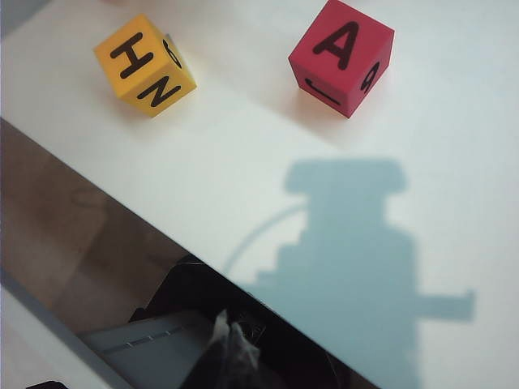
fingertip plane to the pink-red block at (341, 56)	8 in
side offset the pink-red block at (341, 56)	Right 2 in
